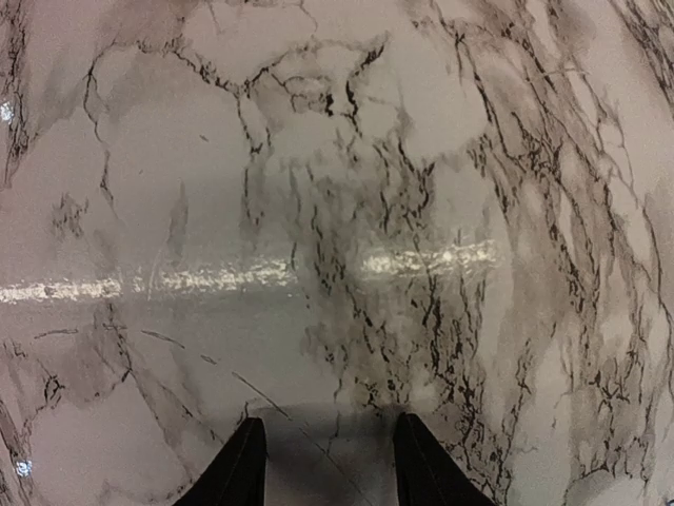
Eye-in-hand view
Q1. Quick one: depth of the spot at (330, 156)?
A1. ~3.8 inches

Q2. How far into the scene is the spot at (553, 265), counting from the camera?
A2. ~3.8 inches

Q3. What's the depth to the spot at (116, 242)?
A3. ~3.8 inches

Q4. how far apart the spot at (206, 455) and the spot at (243, 381)
A4. ~1.2 inches

Q5. What's the depth of the spot at (249, 311) in this frame?
A5. ~3.8 inches

Q6. How far does the camera sit from the spot at (206, 455)?
A6. ~3.7 inches

